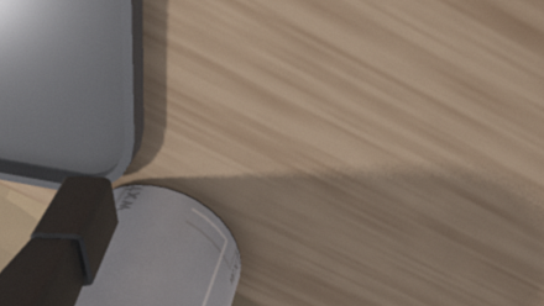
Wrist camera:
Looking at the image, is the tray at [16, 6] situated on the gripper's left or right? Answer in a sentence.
Relative to the end effector, the tray at [16, 6] falls on the left.
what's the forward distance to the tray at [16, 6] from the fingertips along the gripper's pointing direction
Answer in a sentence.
The gripper's remaining advance to be level with the tray at [16, 6] is 4.7 in.
